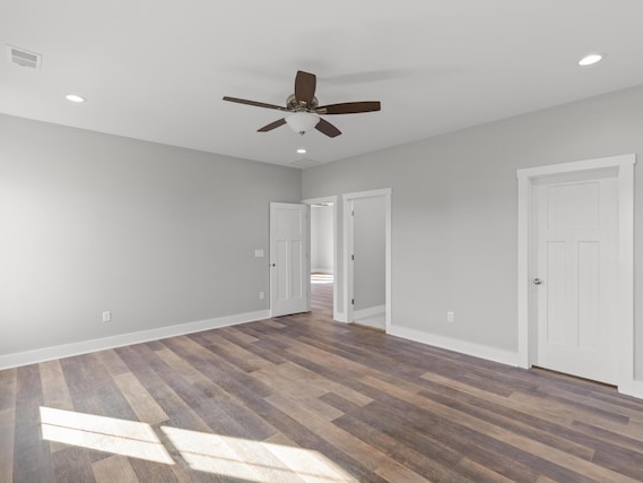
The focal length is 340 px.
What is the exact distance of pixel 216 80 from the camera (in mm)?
2896

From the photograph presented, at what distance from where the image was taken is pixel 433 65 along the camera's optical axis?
270 cm

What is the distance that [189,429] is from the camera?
2.50 meters

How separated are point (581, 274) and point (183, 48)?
4179mm

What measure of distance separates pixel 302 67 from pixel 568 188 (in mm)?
2982

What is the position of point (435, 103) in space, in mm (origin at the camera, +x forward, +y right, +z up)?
(3448, 1153, 1399)

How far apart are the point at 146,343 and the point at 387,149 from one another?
4.41 metres

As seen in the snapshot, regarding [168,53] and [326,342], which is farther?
[326,342]

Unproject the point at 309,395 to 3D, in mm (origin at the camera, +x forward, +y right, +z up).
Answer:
(3066, -117, -1402)

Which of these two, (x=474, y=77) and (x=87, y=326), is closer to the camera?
(x=474, y=77)

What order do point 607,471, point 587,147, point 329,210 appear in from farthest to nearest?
point 329,210
point 587,147
point 607,471

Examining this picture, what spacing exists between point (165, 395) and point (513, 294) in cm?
375

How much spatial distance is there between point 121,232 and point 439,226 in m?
4.23

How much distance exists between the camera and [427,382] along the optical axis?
132 inches

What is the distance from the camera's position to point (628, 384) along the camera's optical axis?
3.12 metres

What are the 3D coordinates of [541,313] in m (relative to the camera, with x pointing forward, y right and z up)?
(3.77, 2.41, -0.79)

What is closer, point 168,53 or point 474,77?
point 168,53

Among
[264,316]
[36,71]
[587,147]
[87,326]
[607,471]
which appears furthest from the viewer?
[264,316]

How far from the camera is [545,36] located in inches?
92.1

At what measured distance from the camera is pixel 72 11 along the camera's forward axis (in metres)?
1.99

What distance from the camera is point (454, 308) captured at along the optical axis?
4.33m

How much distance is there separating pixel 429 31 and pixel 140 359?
434cm

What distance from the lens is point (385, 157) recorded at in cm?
514
